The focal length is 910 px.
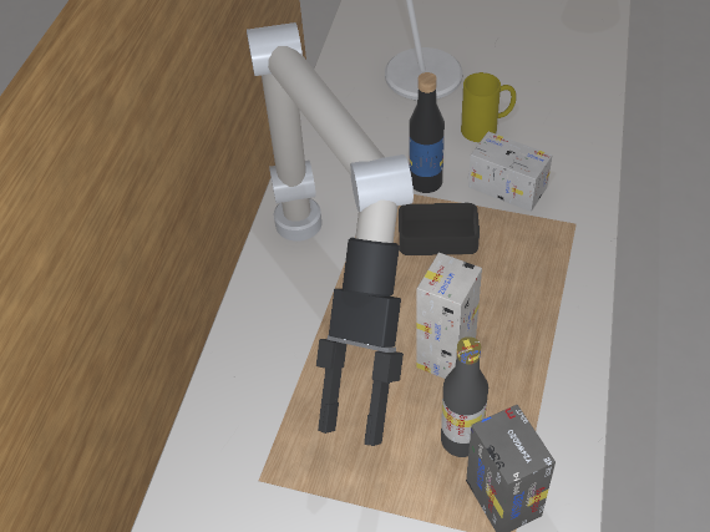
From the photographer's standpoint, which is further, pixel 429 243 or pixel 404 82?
pixel 404 82

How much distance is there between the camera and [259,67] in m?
1.217

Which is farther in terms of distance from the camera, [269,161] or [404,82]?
[269,161]

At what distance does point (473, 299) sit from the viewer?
127.2 centimetres

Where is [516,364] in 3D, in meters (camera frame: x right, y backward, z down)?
(0.245, -1.376, 0.150)

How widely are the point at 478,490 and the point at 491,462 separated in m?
0.112

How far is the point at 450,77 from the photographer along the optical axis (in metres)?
1.792

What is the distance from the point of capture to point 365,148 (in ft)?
3.655

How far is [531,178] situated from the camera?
1.520m

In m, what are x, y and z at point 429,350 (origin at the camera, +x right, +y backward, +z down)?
(0.108, -1.330, 0.124)

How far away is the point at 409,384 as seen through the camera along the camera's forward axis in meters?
1.364

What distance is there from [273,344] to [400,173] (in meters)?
0.448

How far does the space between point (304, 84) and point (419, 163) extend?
0.436 meters

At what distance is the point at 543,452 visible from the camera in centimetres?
110.6

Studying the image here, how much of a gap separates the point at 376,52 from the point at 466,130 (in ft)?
1.025

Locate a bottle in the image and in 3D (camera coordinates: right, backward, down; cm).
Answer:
[426, 138], at (11.9, -152.0, -21.2)

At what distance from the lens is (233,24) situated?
1.958m

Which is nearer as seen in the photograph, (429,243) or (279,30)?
(279,30)

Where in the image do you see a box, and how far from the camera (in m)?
(508, 470), 1.094 m
